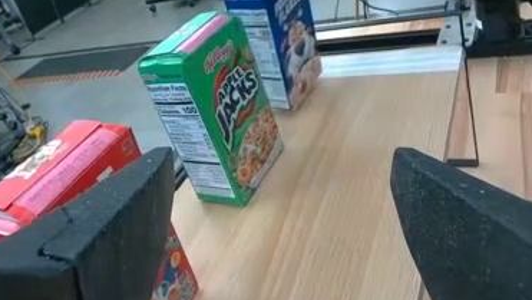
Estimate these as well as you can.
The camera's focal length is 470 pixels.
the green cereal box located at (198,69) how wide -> 7.9 cm
